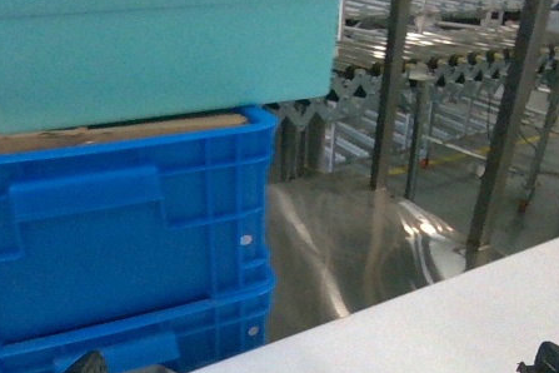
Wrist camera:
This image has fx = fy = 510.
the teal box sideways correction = left: 4.9 inches
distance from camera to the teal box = 17.2 inches
